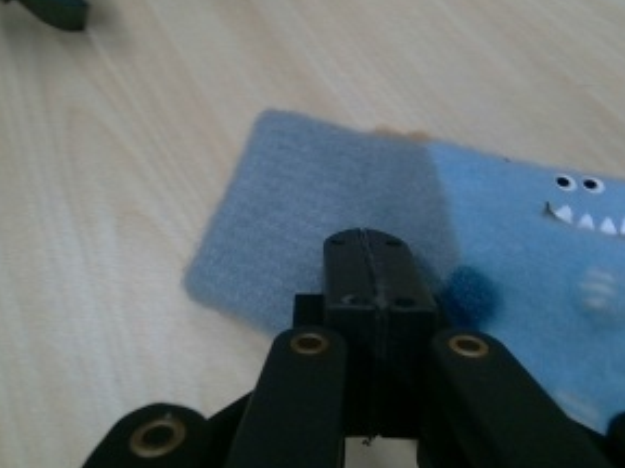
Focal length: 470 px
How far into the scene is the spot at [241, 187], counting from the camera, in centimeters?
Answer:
13.4 cm from the camera.
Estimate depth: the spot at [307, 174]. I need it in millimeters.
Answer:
Somewhere near 133 mm.
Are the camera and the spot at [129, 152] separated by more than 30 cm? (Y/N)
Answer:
N.
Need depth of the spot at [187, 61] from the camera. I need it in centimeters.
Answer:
I'd say 15.4 cm.
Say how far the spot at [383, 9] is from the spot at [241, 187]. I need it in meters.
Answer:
I get 0.075 m.
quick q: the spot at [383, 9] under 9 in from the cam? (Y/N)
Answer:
Y.
